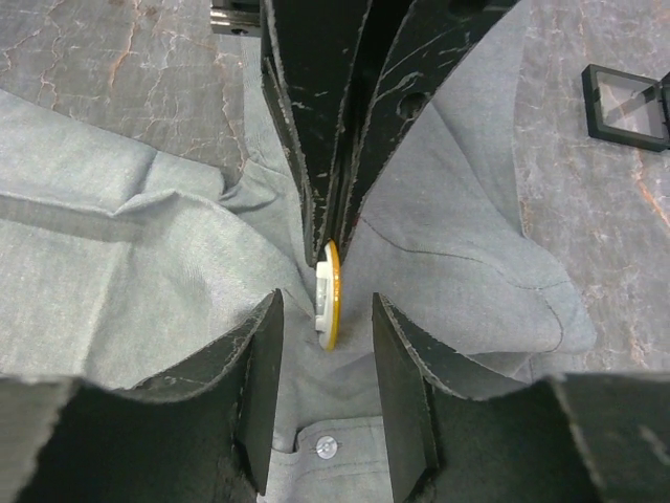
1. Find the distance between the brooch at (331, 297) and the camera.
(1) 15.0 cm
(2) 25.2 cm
(1) 15.0 cm
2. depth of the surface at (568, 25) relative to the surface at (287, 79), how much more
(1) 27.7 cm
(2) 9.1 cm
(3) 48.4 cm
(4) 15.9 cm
(1) 27.7 cm
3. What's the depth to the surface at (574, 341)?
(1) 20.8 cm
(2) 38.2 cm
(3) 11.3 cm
(1) 20.8 cm
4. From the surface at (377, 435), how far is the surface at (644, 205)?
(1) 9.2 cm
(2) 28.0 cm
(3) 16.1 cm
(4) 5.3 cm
(2) 28.0 cm
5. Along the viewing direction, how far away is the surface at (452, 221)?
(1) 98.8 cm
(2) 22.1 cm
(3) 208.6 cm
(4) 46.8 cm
(2) 22.1 cm
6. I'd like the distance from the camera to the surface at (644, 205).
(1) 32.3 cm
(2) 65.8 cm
(1) 32.3 cm
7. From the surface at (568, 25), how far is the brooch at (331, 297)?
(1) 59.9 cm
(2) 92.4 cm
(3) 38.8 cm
(3) 38.8 cm
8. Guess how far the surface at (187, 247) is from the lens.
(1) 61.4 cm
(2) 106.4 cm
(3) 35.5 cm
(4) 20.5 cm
(4) 20.5 cm
